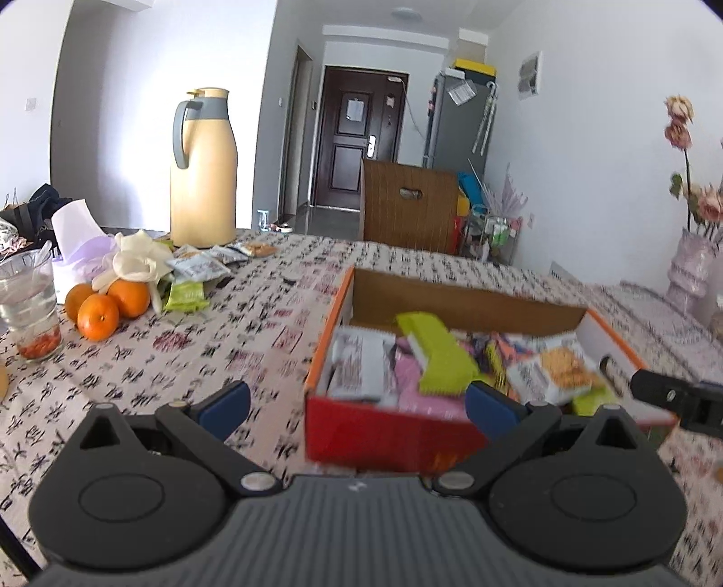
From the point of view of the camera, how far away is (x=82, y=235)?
0.37 m

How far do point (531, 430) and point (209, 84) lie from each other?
3084mm

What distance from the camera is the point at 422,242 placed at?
1.26 metres

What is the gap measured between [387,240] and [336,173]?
12.125ft

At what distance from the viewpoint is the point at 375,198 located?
117.3cm

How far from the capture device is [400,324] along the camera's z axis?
1.153ft

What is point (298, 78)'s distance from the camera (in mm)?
3299

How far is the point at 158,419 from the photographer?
0.08 metres

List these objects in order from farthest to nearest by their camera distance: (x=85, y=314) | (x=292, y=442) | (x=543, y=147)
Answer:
(x=543, y=147)
(x=85, y=314)
(x=292, y=442)

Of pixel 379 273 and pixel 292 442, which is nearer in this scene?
pixel 292 442

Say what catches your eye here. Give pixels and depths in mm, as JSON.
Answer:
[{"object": "oranges", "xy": [109, 303], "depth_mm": 300}]

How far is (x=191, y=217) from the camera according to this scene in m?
0.56

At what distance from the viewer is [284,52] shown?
7.942ft

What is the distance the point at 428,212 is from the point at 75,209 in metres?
1.13

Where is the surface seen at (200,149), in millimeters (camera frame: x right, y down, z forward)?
(-282, -271, 513)

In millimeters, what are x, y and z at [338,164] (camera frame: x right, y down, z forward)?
(-280, -1932, 4499)

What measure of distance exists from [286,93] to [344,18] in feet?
5.23

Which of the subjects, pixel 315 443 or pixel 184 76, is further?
pixel 184 76
